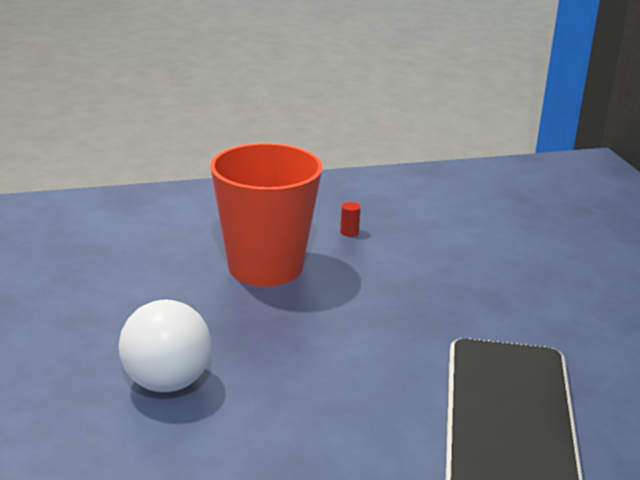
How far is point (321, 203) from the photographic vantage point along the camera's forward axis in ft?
2.768

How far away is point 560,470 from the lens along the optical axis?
0.539 metres

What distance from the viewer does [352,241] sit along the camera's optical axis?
30.87 inches

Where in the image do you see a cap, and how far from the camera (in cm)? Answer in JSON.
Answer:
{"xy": [350, 219], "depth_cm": 78.3}

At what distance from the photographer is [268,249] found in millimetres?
697

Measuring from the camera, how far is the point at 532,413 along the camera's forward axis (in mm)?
582

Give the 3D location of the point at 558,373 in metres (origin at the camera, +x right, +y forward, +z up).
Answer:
(0.155, 0.620, -0.087)

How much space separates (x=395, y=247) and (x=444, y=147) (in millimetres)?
2306

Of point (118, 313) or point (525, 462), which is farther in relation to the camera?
point (118, 313)

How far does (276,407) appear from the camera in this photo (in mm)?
592

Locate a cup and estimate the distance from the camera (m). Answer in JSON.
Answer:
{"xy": [265, 213], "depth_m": 0.677}

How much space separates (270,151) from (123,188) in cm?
18.4

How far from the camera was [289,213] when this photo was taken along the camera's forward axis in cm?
68.3

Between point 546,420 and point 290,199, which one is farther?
point 290,199

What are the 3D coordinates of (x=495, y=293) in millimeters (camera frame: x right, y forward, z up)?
(132, 720, -40)

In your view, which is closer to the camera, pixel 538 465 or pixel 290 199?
pixel 538 465

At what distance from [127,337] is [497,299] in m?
0.283

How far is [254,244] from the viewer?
2.278 ft

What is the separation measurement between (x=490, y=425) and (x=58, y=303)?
31.9cm
